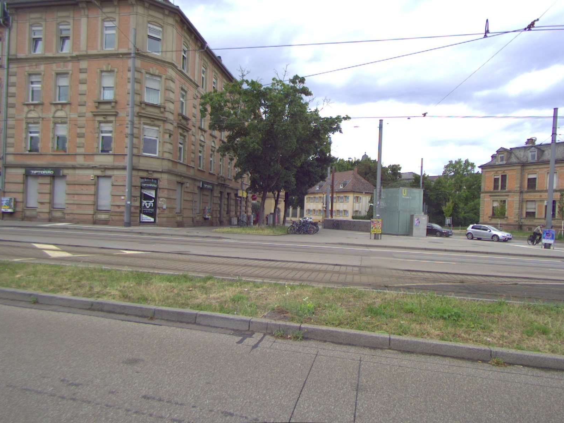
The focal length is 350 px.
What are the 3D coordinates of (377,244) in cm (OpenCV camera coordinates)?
(508, 166, 1831)

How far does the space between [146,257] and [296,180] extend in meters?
28.3

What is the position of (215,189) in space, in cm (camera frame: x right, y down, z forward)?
(-680, -217, 3580)

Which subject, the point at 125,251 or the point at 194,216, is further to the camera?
the point at 194,216

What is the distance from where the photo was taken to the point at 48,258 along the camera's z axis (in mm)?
8539

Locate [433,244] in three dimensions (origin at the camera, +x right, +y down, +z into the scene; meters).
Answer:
(8.06, 1.67, 18.34)

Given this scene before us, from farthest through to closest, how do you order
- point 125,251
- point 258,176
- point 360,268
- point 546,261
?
point 258,176 → point 546,261 → point 125,251 → point 360,268

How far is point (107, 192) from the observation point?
24973mm

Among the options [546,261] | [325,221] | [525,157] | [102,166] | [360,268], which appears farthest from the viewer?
[525,157]

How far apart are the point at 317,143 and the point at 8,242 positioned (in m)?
29.9

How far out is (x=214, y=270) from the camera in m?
7.96

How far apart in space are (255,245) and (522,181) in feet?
188

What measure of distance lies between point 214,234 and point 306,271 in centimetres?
1271

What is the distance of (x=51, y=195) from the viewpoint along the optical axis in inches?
1019

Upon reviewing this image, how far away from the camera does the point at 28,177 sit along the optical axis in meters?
26.3

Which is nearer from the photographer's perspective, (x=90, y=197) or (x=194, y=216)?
(x=90, y=197)

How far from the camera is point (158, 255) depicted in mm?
9998

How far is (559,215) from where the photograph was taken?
167ft

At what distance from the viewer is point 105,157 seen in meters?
24.6

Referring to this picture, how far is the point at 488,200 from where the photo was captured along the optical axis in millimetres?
58698

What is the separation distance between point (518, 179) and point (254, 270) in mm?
61719

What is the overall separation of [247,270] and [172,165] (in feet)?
67.6

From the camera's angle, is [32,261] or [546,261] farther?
[546,261]
